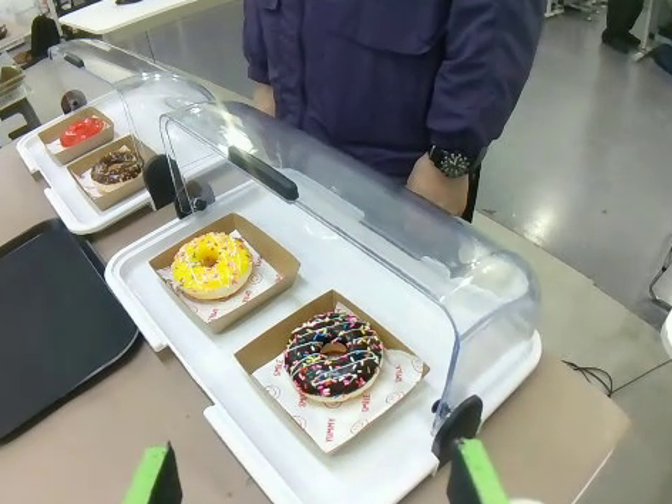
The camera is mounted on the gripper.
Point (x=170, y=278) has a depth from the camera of 57.9 cm.
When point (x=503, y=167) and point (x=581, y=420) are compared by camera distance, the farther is point (x=503, y=167).
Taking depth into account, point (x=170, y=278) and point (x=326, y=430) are 27.0 cm apart.
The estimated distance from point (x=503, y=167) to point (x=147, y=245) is 174.1 cm.
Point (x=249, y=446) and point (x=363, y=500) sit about 10.8 cm from each other.
